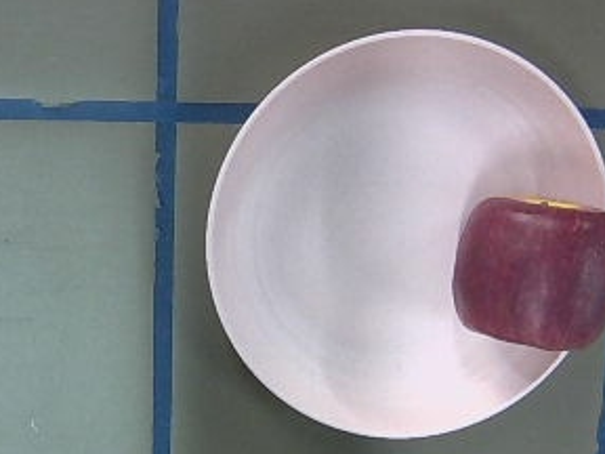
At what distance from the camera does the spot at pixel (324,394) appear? 49.2 cm.
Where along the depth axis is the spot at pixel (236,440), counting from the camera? 50.7 cm.
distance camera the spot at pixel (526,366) 50.0 cm.
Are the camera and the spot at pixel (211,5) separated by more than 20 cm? Yes.
